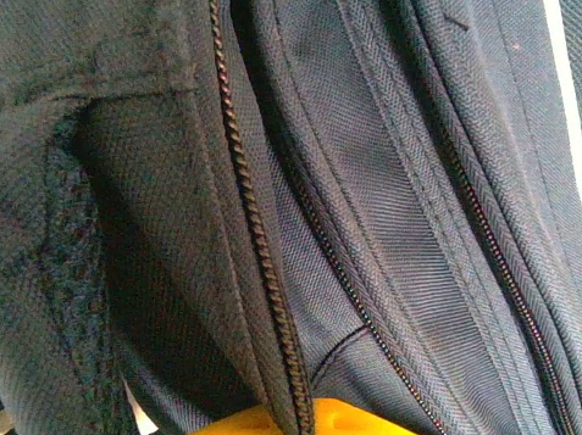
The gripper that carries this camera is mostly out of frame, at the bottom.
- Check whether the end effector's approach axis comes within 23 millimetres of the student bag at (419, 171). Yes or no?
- No
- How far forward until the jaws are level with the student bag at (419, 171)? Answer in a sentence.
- The forward distance from the fingertips along the gripper's pointing direction to the student bag at (419, 171) is 1.8 centimetres.
